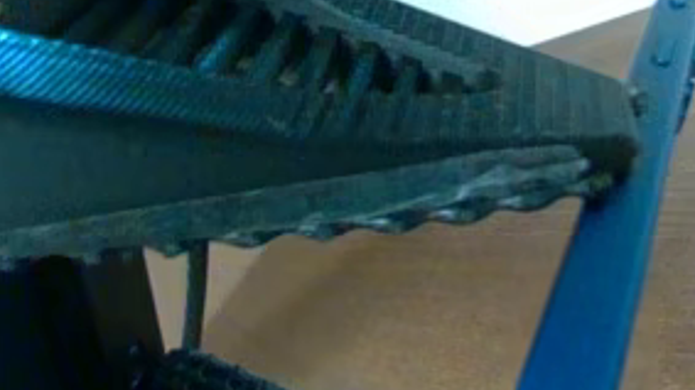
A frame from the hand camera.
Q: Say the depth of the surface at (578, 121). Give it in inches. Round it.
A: 3
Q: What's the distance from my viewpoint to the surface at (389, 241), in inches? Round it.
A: 27
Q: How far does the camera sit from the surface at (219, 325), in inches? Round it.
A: 34
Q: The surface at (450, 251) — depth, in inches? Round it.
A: 24
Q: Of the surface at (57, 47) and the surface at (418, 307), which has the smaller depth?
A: surface at (57, 47)
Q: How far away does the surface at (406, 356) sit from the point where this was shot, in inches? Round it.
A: 21
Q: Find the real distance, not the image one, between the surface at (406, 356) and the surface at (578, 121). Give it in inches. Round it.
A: 19
